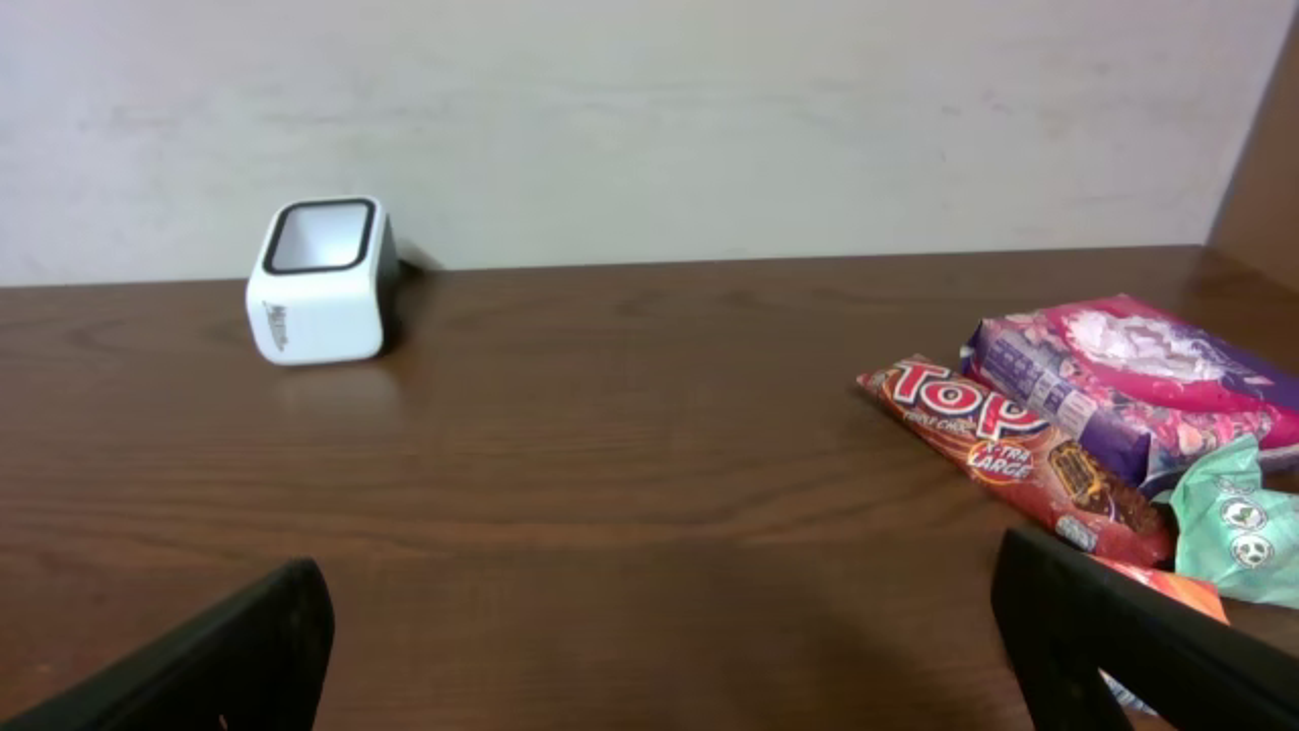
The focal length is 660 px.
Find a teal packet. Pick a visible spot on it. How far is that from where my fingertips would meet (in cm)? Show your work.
Where the fingertips would meet: at (642, 604), depth ≈ 9.5 cm
Teal packet: at (1239, 518), depth ≈ 26.8 cm
Ahead = object depth - fingertip depth = 26.8 - 9.5 = 17.3 cm
Right of the fingertips ≈ 24.5 cm
Down from the fingertips ≈ 3.0 cm
Distance = √(ahead² + right² + down²) = √(17.3² + 24.5² + 3.0²) = 30.1 cm
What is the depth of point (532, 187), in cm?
57.8
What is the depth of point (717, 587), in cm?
29.7
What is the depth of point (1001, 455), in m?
0.34
